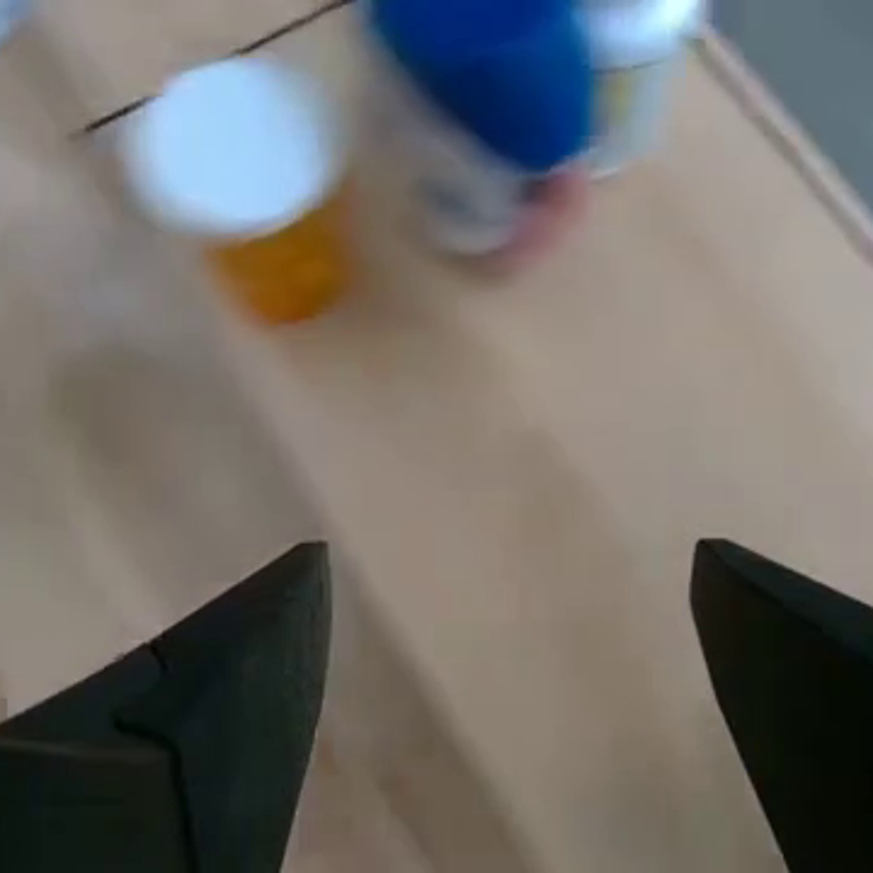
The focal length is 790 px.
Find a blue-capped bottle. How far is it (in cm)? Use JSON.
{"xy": [486, 59], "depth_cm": 16.6}
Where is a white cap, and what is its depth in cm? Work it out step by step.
Position in the image: (231, 137)
Edge pixels: (212, 63), (246, 236)
Size in pixels = √((246 − 212)² + (236 − 63)²) = 176 px
True size ≈ 4.2 cm
Depth = focal length × true size ÷ size in pixels = 790 × 4.2 ÷ 176 = 18.9 cm
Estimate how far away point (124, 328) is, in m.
0.286
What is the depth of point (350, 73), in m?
0.260
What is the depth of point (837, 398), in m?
0.240
